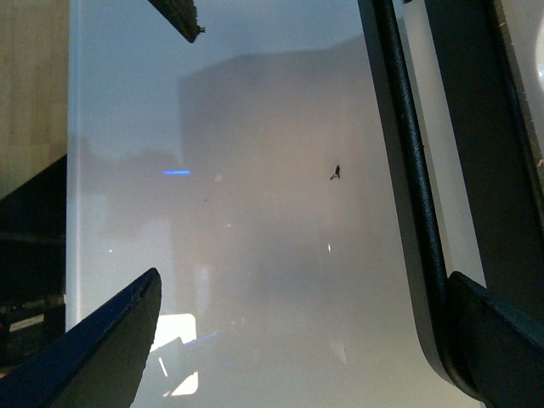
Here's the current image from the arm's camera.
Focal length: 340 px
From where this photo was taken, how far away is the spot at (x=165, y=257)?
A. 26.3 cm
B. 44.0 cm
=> A
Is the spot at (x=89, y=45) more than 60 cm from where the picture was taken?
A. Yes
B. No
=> B
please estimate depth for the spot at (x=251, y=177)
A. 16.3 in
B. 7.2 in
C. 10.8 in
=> C
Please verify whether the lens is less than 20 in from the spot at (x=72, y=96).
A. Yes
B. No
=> A
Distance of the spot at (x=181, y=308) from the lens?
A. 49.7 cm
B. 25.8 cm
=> B
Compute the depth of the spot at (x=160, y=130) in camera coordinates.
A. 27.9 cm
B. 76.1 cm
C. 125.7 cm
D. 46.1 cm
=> A
